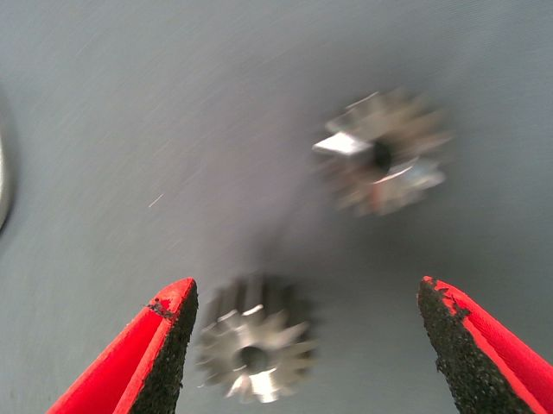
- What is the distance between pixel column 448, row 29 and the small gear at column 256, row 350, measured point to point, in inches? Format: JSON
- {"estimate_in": 6.1}
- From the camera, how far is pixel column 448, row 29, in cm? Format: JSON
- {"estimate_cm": 13.0}
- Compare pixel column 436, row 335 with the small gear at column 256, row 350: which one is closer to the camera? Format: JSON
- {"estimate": "pixel column 436, row 335"}
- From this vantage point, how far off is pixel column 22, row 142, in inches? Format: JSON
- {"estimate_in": 5.3}
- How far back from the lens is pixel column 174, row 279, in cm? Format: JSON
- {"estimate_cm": 16.2}
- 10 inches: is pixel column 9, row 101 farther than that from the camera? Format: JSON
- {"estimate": false}
